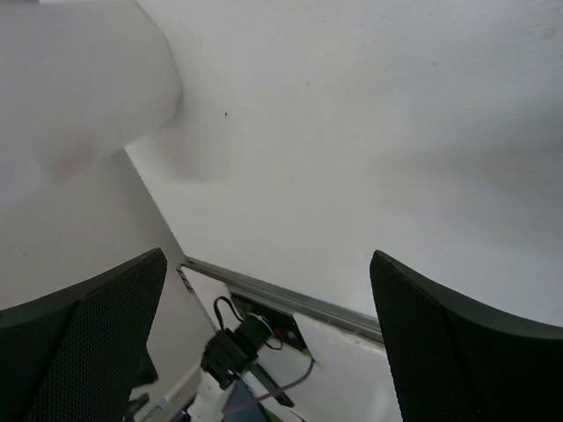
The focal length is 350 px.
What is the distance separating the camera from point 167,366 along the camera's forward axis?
3.037 ft

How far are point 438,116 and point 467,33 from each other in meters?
0.06

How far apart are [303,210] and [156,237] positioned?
22.06 inches

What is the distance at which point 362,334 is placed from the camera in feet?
1.62

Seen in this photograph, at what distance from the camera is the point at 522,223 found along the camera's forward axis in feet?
0.85

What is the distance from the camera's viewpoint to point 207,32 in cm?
37.0

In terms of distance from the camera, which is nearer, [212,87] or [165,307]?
[212,87]

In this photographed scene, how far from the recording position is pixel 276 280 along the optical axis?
23.04 inches

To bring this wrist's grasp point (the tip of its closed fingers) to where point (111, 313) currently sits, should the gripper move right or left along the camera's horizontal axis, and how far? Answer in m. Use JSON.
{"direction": "left", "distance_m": 0.045}

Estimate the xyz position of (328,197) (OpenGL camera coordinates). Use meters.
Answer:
(0.052, 0.021, -0.387)

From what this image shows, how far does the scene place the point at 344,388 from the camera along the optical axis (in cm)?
63.4

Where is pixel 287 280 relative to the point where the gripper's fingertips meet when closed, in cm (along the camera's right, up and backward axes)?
(1.5, -8.8, -40.9)

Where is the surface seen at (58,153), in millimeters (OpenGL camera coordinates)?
(-229, 65, -350)

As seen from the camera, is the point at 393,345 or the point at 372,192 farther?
the point at 372,192

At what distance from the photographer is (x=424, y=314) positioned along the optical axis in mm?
92

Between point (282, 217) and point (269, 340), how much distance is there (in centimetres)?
38.0

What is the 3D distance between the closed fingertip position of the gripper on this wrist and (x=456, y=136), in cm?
19.1

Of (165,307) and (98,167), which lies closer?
(98,167)

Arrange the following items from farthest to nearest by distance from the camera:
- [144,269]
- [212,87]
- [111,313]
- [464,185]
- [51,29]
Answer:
[212,87]
[51,29]
[464,185]
[144,269]
[111,313]

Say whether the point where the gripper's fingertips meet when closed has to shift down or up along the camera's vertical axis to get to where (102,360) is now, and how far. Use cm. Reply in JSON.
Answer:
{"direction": "down", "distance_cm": 2.4}

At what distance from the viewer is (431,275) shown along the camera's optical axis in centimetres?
34.9

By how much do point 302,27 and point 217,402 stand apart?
650 millimetres

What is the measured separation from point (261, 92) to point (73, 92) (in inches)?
7.45

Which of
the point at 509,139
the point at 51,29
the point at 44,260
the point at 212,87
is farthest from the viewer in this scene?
the point at 44,260

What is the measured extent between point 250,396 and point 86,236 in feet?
2.11

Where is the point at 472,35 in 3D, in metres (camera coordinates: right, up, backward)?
(0.121, 0.115, -0.216)

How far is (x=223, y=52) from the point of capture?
370 millimetres
